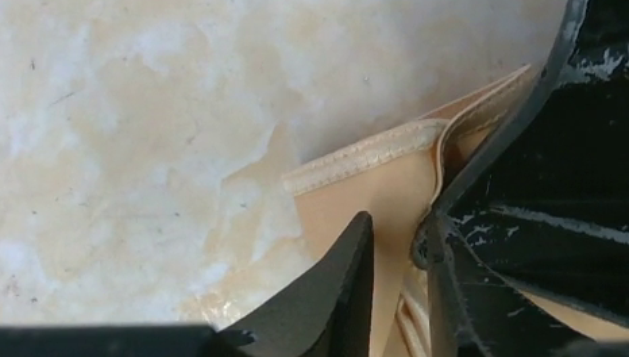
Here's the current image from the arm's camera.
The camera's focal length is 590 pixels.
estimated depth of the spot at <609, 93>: 108 mm
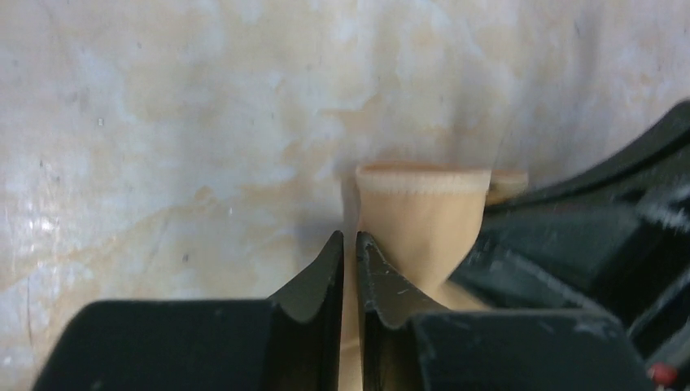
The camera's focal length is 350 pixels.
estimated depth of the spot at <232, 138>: 136 mm
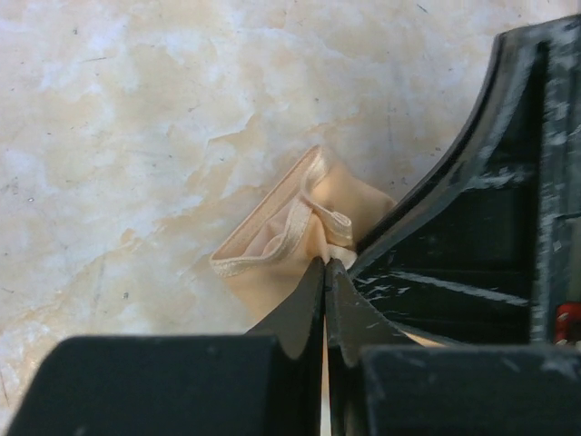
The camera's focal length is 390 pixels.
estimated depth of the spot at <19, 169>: 178 mm
